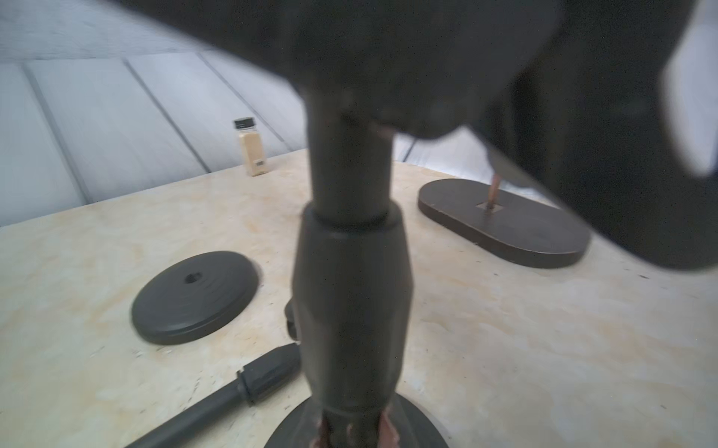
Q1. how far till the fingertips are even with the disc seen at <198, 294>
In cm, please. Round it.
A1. 12 cm

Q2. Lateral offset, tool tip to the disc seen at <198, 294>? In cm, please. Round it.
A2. 15 cm to the left

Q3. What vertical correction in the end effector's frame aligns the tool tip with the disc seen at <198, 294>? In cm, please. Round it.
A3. 6 cm down

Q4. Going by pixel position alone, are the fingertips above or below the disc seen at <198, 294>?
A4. below

